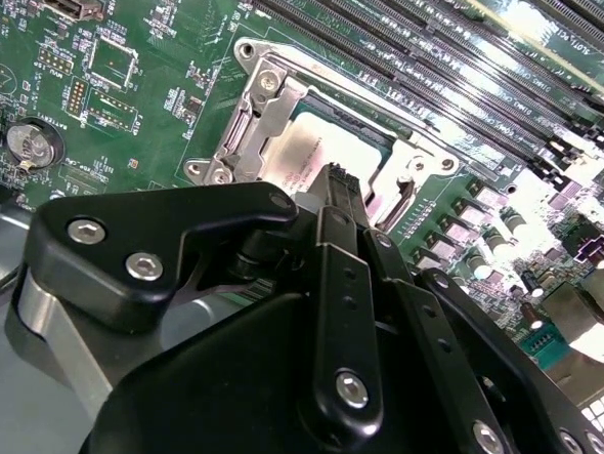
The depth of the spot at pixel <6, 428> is 13 centimeters.
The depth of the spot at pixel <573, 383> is 20 centimeters.
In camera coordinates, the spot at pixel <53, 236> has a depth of 7 centimeters.
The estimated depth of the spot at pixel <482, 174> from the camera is 17 centimeters.
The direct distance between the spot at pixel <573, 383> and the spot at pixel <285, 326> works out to 19 centimeters.
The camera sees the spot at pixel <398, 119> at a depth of 16 centimeters.
